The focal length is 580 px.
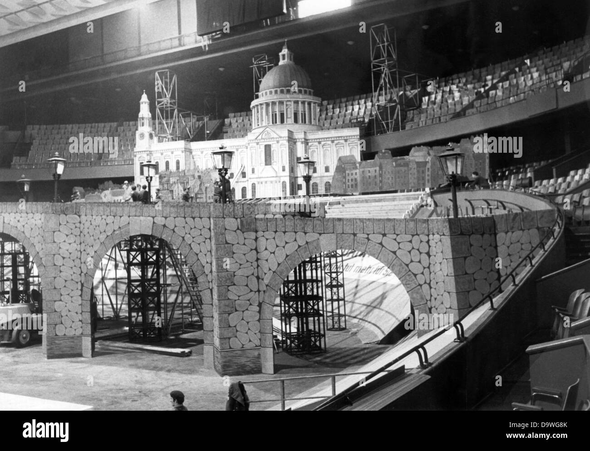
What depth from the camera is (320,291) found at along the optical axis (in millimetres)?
22359

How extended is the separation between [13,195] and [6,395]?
66.6 ft

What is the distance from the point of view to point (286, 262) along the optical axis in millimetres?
12273

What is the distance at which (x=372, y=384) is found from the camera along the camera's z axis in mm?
6801

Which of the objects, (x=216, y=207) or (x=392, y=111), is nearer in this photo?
(x=216, y=207)

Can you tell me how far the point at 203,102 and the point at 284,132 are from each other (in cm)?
636

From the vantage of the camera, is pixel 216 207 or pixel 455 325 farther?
pixel 216 207

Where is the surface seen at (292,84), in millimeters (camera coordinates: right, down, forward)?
(-96, -6630, 27125)

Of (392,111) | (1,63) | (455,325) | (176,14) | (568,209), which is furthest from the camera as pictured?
(392,111)

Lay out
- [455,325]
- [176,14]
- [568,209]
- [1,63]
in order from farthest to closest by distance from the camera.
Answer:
[176,14] → [1,63] → [568,209] → [455,325]

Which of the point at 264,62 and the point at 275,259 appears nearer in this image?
the point at 275,259

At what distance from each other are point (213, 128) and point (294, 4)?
9989 millimetres

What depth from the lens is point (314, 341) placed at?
1434cm

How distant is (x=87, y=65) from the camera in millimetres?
19000

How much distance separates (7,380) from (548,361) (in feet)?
37.6

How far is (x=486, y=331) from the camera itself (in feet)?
23.9

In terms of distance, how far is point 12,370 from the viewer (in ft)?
44.3

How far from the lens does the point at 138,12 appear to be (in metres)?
18.5

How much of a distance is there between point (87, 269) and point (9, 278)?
258 inches

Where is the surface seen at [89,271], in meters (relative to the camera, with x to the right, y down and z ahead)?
(-5.31, 1.19, 14.95)

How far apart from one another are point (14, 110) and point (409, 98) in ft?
67.1

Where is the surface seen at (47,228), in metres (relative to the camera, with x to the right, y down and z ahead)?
(-6.42, 0.08, 15.02)

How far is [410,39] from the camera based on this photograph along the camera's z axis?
22.8 metres
